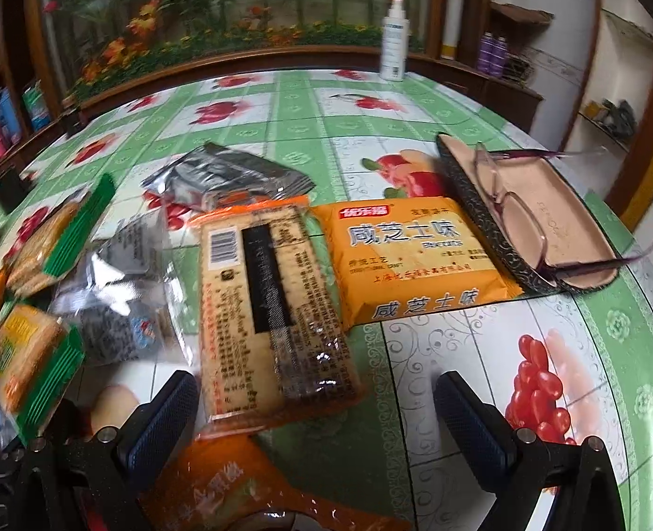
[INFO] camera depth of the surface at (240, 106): 33.0 cm
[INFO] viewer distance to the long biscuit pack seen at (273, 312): 10.9 cm
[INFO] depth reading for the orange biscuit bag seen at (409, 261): 13.0 cm
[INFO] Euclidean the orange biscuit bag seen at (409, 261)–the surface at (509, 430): 8.6 cm
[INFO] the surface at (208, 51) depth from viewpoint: 89.4 cm
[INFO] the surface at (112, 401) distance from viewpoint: 9.6 cm
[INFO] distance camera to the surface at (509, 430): 6.1 cm
